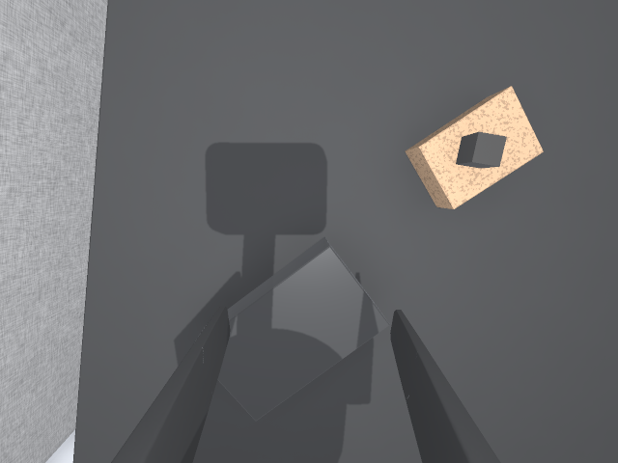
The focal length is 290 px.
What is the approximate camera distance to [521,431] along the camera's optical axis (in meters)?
0.273

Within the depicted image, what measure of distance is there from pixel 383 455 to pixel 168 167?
31.7 cm

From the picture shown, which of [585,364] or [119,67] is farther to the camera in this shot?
[585,364]

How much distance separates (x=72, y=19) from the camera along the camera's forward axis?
57.9 centimetres

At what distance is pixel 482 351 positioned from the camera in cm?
25.7

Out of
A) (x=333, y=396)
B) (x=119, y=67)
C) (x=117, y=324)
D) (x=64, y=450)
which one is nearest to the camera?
(x=119, y=67)

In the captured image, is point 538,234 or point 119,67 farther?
point 538,234

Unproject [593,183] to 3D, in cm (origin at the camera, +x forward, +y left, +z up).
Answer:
(23.9, -23.6, 4.0)

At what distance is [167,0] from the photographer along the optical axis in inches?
7.95

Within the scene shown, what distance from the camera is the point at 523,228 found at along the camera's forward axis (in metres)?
0.241

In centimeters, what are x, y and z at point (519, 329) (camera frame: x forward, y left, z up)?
(25.6, -18.6, -8.7)

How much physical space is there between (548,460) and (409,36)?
405 millimetres

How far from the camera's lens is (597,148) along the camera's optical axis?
23.4 centimetres

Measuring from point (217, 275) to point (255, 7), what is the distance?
0.660 feet

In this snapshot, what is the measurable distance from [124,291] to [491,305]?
0.308 meters

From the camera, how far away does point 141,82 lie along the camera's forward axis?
209mm

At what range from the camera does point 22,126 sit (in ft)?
1.686
